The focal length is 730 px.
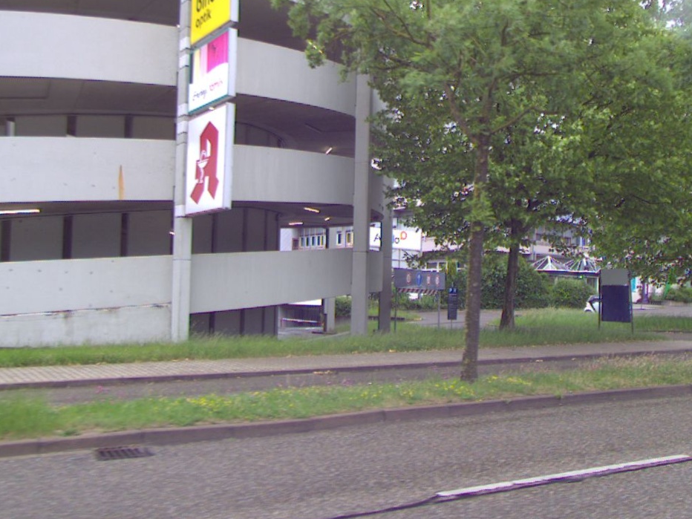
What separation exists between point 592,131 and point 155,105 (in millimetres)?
13244

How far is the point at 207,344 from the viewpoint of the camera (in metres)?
17.1

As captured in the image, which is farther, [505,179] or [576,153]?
[576,153]

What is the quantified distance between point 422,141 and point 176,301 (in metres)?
8.83

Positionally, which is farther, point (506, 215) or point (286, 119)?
point (286, 119)

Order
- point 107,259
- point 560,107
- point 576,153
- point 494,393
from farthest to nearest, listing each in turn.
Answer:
1. point 576,153
2. point 107,259
3. point 560,107
4. point 494,393

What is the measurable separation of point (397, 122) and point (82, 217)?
11466 millimetres

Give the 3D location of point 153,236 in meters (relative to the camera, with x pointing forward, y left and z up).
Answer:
(23.30, 6.11, 0.69)

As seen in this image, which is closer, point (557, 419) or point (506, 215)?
point (557, 419)

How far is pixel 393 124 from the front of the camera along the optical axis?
88.1 feet

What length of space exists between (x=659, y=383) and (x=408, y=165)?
543 inches

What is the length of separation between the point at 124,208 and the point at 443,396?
51.9ft

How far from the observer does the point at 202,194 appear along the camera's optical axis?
1752 cm

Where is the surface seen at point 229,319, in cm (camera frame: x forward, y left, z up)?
(2589, 411, -204)

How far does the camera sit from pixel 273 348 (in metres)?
17.5

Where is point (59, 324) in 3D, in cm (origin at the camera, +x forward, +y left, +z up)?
(1764, 691, -149)

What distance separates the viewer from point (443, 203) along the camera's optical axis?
22465 mm

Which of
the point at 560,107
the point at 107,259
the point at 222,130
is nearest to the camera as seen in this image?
the point at 560,107

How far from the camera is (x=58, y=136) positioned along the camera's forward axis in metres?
17.8

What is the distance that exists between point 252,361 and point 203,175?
482 centimetres

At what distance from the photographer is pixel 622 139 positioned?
67.2 feet

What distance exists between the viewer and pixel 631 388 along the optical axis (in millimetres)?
11405

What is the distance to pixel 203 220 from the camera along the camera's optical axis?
24.7 m
